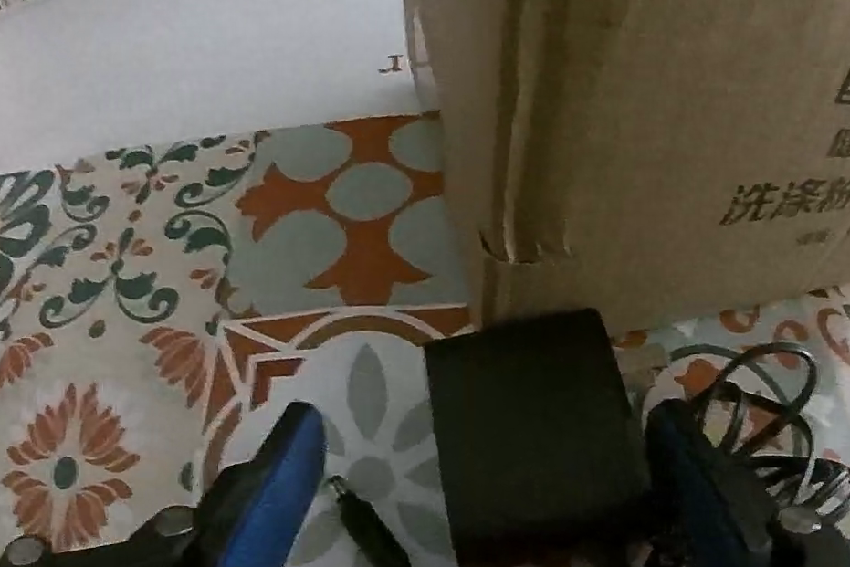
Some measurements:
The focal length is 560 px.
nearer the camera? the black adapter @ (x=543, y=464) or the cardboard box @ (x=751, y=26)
The cardboard box.
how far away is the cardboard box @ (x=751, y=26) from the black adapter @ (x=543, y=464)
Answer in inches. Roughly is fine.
About 3 inches.
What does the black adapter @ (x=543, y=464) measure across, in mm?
About 41 millimeters.
